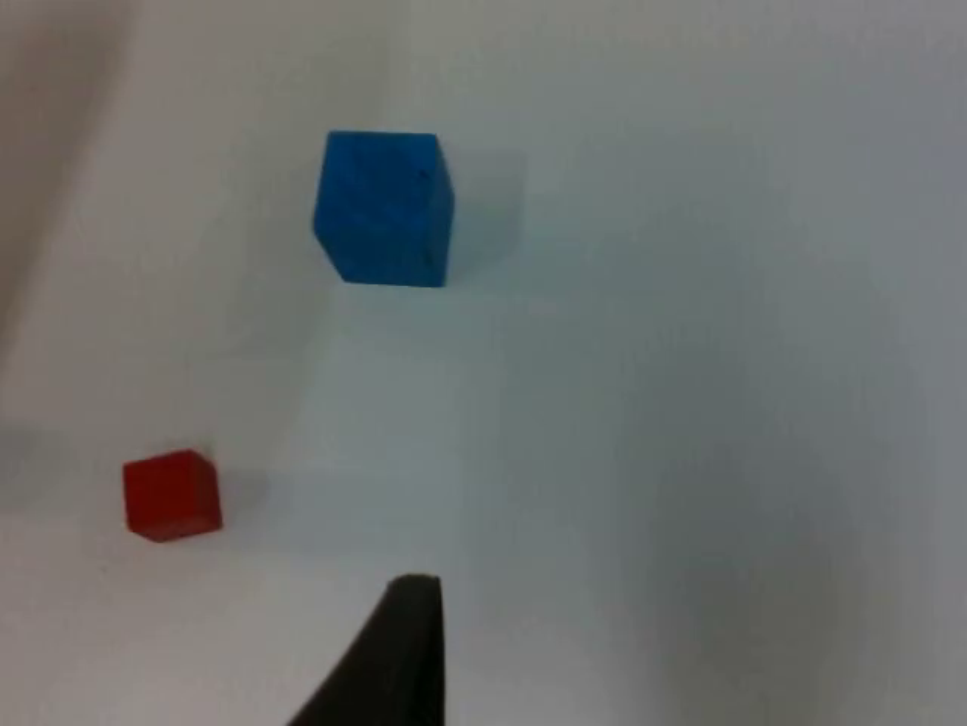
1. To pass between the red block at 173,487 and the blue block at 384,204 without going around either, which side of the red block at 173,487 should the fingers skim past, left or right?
right
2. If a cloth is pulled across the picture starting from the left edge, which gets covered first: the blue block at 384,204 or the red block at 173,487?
the red block
